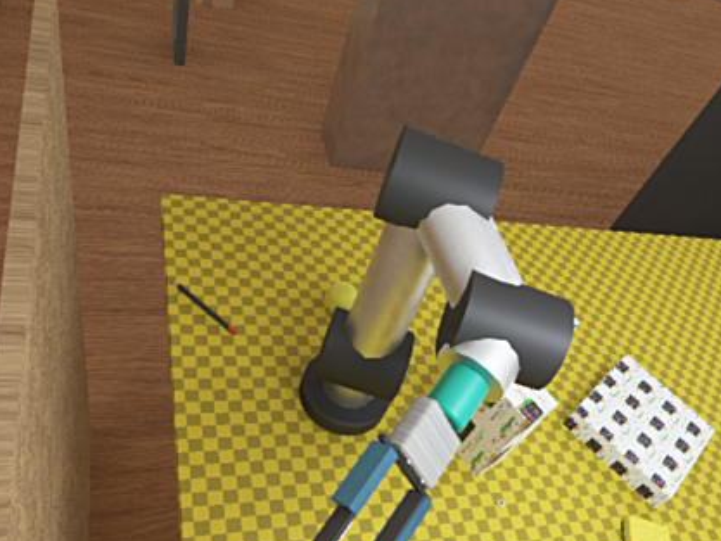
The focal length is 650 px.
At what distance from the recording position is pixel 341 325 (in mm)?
859

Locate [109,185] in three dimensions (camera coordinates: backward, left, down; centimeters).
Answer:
(-229.3, 84.6, -27.8)

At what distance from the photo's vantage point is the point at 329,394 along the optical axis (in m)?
0.929

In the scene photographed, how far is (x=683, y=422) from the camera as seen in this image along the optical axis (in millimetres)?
1092

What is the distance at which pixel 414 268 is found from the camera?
76.2 cm

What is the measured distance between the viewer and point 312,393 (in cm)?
93.0

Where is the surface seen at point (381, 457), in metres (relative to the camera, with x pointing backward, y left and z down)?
(-0.565, -0.018, 0.167)

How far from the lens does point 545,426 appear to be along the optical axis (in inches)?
41.53

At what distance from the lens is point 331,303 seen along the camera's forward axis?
106.0 centimetres

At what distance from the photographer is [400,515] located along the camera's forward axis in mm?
611

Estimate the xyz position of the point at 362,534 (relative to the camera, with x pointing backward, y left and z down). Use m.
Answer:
(-0.837, -0.002, 0.355)

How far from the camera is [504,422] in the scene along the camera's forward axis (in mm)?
870

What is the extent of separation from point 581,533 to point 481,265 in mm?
519
